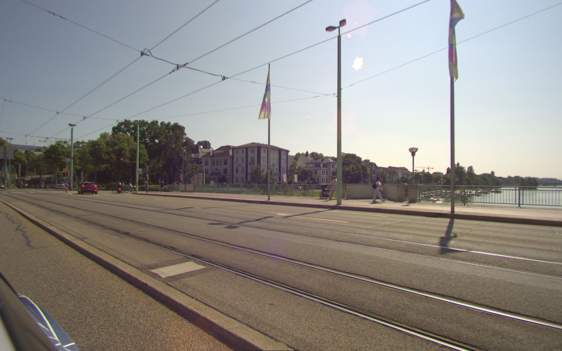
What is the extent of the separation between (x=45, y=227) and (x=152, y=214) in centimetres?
399

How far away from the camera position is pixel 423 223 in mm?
10979

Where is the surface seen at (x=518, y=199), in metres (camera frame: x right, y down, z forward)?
(12.78, 1.28, 15.43)

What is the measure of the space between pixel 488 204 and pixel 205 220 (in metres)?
15.4

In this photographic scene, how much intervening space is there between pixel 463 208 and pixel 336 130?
7858 mm

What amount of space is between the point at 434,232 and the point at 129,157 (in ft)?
230

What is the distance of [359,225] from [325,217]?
8.62ft

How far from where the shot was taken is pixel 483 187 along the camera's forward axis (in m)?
16.4

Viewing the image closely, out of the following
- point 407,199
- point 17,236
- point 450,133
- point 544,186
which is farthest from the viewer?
point 407,199

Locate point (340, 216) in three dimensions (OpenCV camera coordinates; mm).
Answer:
(2947, 1850, 13395)

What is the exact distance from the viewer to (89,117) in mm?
17163

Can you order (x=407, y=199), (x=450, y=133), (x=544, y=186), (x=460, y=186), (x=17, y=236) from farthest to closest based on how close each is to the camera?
1. (x=407, y=199)
2. (x=460, y=186)
3. (x=544, y=186)
4. (x=450, y=133)
5. (x=17, y=236)

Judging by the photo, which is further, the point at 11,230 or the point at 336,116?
the point at 336,116

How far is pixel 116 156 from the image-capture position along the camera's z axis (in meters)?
68.3

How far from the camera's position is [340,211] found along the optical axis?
16.5 meters

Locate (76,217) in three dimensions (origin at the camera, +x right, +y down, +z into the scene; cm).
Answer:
(-791, 166, 1153)

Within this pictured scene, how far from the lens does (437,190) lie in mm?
18257

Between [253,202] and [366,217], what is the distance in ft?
34.7

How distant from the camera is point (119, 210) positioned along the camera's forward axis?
1468cm

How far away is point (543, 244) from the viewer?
702 cm

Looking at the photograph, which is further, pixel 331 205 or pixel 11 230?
pixel 331 205

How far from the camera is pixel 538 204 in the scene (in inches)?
584

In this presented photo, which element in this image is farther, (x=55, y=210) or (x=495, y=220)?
(x=55, y=210)
